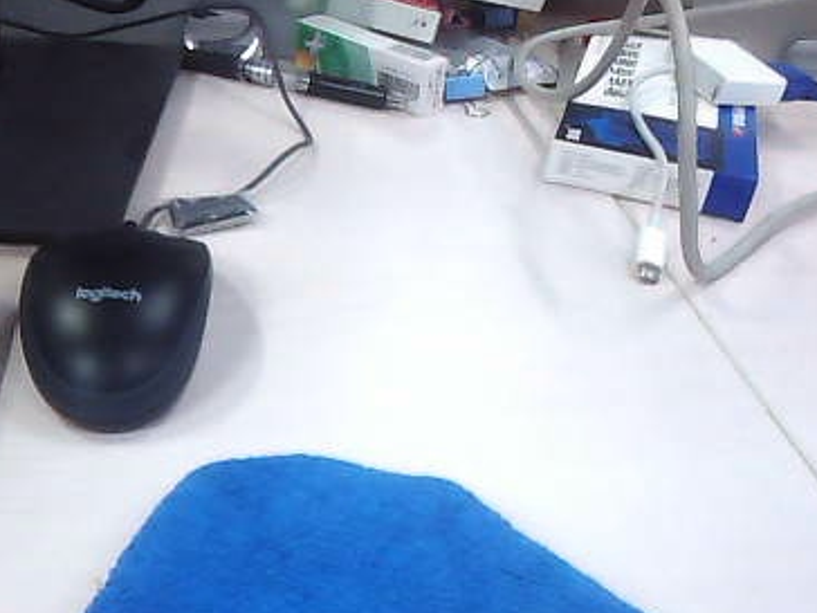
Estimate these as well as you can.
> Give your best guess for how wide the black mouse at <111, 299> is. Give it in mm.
I'd put it at 57mm.
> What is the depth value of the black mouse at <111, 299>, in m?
Approximately 0.324m.
